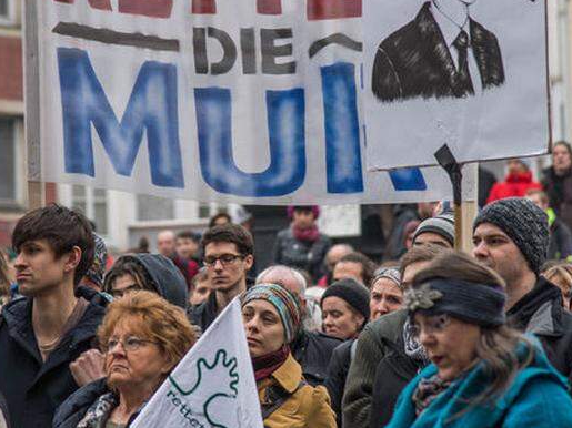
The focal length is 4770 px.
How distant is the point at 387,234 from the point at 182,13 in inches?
839

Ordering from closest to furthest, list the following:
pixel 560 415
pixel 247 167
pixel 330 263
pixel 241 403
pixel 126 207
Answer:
pixel 560 415 → pixel 241 403 → pixel 247 167 → pixel 330 263 → pixel 126 207

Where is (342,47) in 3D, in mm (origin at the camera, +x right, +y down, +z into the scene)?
(256, -756, 21556)

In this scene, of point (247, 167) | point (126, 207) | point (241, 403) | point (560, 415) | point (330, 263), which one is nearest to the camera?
point (560, 415)

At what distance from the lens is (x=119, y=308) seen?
596 inches

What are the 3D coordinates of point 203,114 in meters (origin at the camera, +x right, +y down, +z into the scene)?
(-0.37, -0.45, 21.70)

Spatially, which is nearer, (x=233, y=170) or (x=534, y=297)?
(x=534, y=297)

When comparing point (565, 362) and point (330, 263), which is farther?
point (330, 263)

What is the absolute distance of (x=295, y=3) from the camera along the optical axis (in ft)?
71.2

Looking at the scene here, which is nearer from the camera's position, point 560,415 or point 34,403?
point 560,415

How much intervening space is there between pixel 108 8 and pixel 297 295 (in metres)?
4.75

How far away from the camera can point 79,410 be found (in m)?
15.1

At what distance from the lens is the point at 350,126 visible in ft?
69.8

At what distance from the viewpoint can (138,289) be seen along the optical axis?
17175 mm

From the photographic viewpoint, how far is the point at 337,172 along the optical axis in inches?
833

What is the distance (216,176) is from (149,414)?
7362 mm

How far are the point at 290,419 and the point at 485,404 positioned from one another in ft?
12.5

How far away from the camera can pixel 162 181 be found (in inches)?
852

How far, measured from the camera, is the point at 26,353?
17.2 metres

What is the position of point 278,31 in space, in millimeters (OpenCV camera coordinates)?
(-35, -831, 21680)

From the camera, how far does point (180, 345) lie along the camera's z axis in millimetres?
15130

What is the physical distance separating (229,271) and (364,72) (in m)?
1.36

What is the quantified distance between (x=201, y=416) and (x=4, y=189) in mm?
61447
